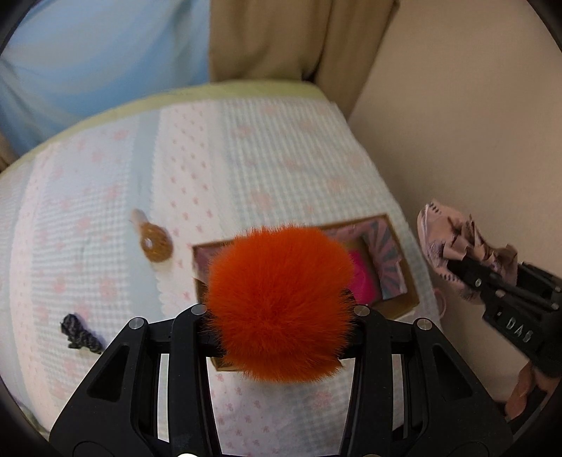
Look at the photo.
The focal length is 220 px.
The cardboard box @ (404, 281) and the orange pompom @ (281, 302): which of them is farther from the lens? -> The cardboard box
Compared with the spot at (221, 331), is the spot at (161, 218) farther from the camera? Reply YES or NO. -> YES
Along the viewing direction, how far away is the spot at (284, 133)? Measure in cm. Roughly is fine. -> Approx. 57 centimetres
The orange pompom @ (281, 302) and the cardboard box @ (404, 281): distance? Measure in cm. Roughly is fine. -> Approx. 31 centimetres
